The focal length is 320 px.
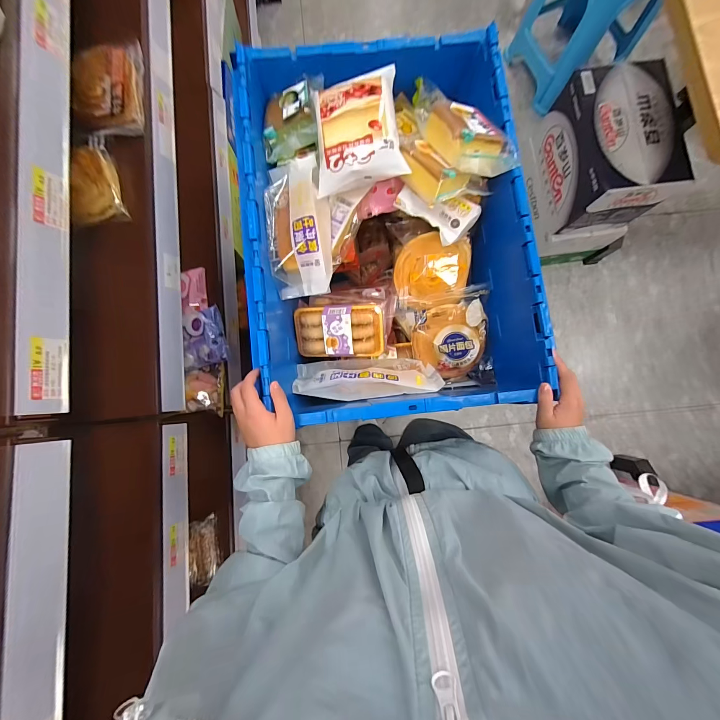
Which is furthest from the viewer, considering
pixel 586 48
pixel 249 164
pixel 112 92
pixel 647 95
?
pixel 586 48

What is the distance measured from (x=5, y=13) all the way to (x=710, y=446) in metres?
2.20

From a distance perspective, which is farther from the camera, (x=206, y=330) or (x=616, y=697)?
(x=206, y=330)

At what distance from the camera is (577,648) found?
0.504ft

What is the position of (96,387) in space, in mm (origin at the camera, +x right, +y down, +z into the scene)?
(-433, 44, 529)

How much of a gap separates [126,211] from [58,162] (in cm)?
22.1

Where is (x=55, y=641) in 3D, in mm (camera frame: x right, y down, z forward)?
(-295, 273, 312)

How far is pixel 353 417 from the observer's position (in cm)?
45.2

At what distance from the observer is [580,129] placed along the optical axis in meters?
0.92

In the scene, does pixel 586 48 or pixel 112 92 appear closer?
pixel 112 92

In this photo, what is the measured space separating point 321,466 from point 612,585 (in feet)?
3.90

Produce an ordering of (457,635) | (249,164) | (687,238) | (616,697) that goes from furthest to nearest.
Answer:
(687,238)
(249,164)
(457,635)
(616,697)

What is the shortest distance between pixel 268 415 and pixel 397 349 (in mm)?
321

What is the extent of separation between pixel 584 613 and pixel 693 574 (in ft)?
0.31

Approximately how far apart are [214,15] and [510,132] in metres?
1.14

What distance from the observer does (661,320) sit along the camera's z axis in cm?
136.7

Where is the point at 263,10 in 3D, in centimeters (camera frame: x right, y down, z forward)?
(-46.1, -166.5, 153.4)

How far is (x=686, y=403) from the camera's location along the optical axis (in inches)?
52.52

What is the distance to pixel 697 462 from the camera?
1.32 meters

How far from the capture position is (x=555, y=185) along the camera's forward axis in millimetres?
1060

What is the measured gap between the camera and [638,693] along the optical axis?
0.14 meters

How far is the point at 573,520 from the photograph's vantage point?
1.185ft

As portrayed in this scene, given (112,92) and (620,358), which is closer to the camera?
(112,92)
